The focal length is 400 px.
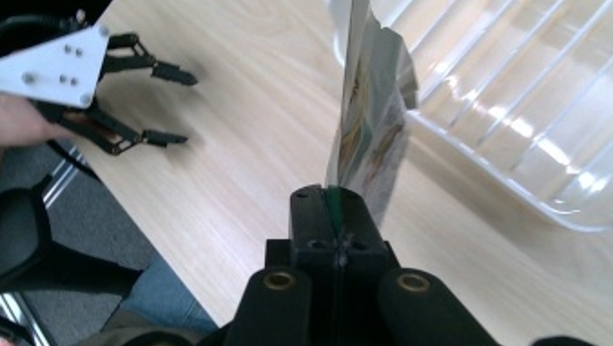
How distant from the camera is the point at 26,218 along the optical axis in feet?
1.297

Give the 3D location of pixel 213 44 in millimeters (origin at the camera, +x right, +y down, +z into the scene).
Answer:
(-97, -133, 405)

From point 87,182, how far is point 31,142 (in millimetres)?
988

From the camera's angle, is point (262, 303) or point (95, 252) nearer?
point (262, 303)

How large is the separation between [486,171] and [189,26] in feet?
1.061

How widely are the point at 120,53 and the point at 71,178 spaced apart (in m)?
1.012

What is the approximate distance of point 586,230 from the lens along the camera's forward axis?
27.8cm

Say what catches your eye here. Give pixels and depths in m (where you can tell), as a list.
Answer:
- packet (370, 127)
- tray (534, 86): 0.310 m

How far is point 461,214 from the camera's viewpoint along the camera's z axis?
1.026 feet

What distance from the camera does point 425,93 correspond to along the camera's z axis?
33.5 cm

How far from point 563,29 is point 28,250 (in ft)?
1.699

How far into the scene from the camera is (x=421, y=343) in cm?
5.6

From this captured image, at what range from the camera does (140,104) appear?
421 mm

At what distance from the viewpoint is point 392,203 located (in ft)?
1.076

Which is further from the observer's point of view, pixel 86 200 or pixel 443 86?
pixel 86 200

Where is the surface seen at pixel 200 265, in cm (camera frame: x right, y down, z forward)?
(-10.2, 8.9, 36.9)

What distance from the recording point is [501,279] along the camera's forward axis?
0.976 ft

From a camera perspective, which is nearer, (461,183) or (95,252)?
(461,183)
